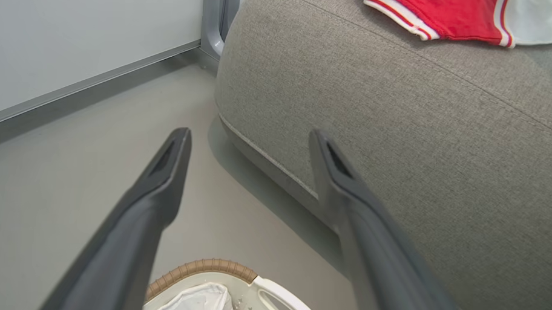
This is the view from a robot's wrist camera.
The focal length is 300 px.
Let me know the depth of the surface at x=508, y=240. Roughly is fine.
29 centimetres
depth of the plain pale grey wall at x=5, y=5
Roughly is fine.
31 centimetres
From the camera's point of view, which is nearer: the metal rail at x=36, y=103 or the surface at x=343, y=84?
the surface at x=343, y=84
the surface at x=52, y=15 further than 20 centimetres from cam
yes
